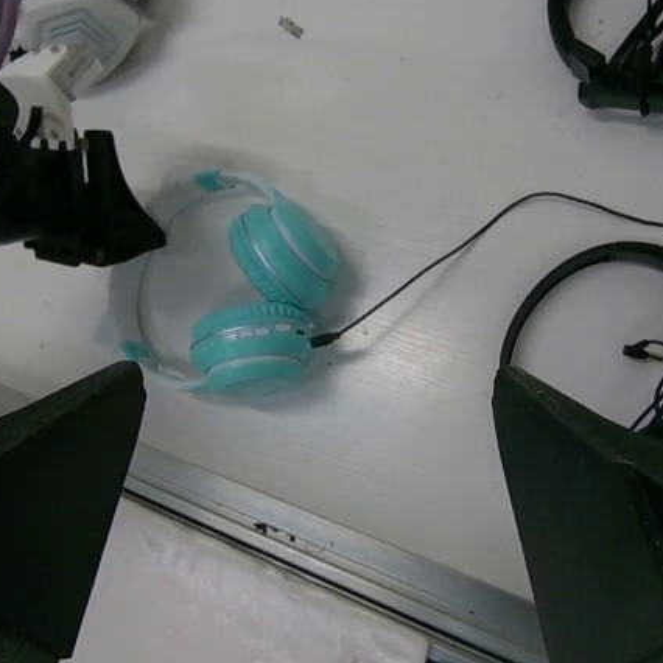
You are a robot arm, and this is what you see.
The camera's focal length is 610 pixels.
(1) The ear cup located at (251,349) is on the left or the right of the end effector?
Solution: Left!
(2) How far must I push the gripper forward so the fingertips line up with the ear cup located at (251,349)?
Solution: 15.4 cm ahead.
